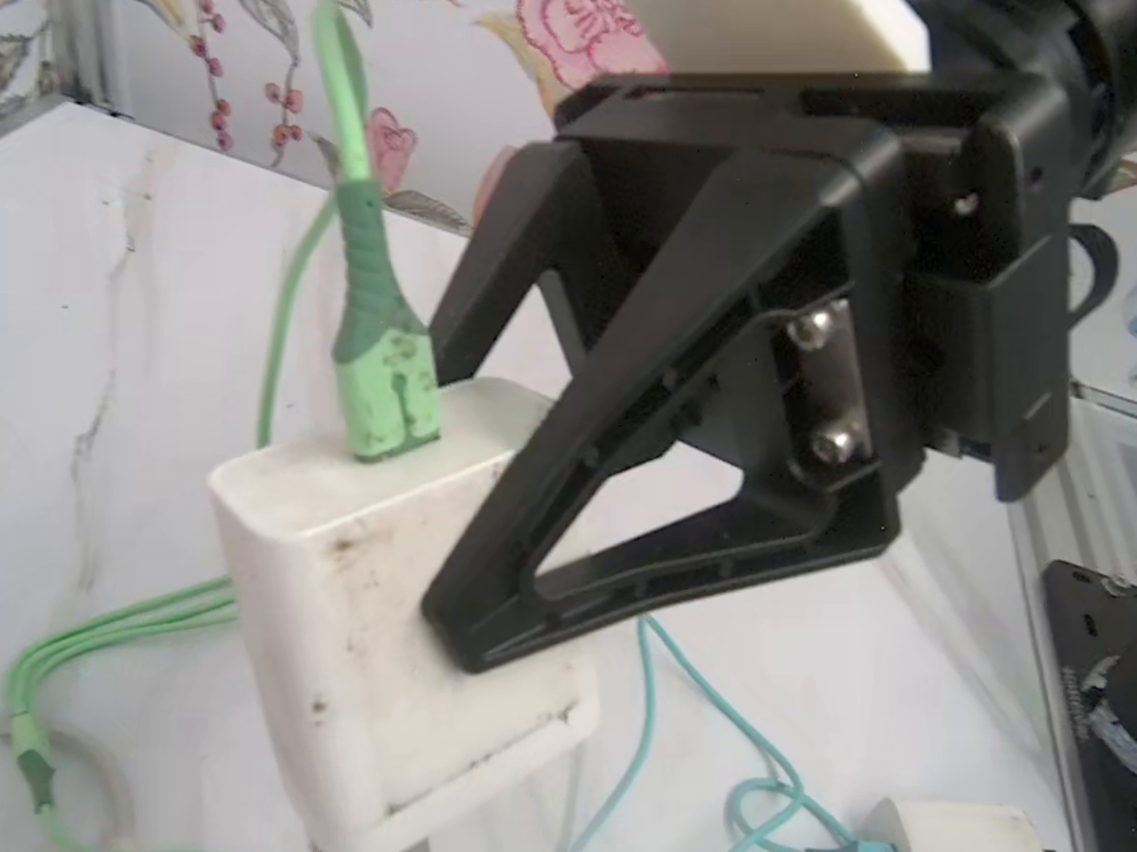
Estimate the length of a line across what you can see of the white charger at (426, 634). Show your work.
Actual size ≈ 5.2 cm
Endpoints: (379, 462), (475, 808)
Size in pixels = √((475 - 379)² + (808 - 462)²) = 359 px
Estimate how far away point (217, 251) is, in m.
0.57
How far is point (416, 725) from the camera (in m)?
0.13
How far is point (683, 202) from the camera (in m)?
0.14
